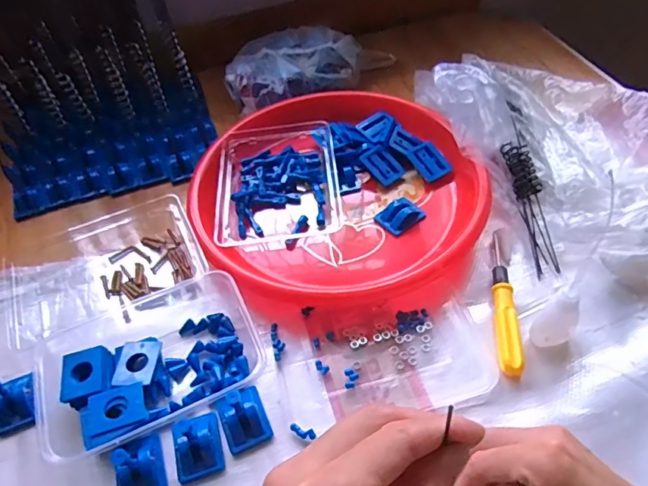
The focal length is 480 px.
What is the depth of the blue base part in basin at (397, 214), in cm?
48.6
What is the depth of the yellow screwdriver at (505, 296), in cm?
41.5
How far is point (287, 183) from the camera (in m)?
0.498
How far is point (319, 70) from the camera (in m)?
0.622
